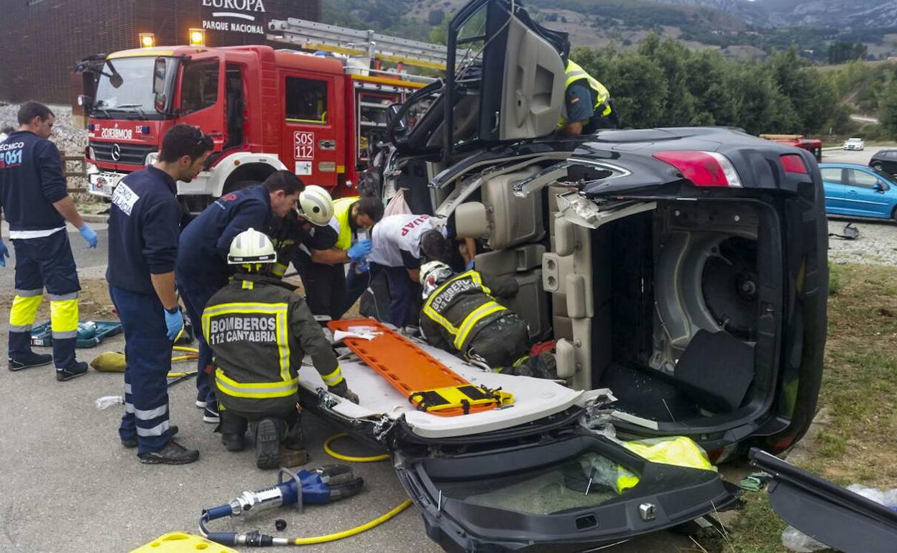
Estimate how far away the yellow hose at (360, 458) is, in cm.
400.0
